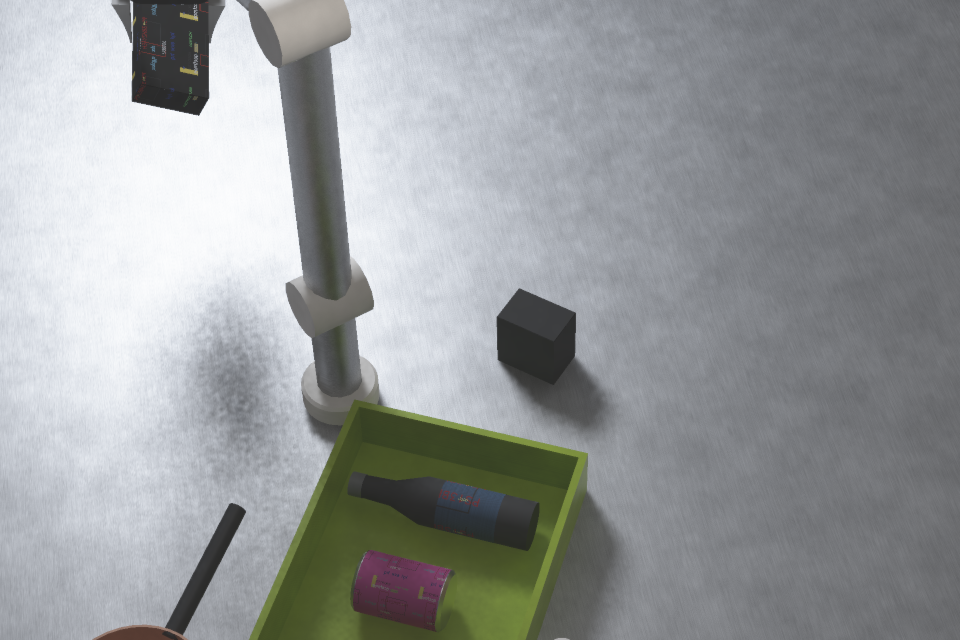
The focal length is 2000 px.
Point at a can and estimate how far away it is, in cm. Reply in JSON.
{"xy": [403, 590], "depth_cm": 230.0}
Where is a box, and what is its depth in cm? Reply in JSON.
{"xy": [536, 336], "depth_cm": 253.0}
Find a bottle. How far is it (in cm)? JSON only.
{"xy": [454, 507], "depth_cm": 239.1}
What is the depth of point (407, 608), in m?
2.301
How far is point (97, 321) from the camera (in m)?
2.672
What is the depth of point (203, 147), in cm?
288.5
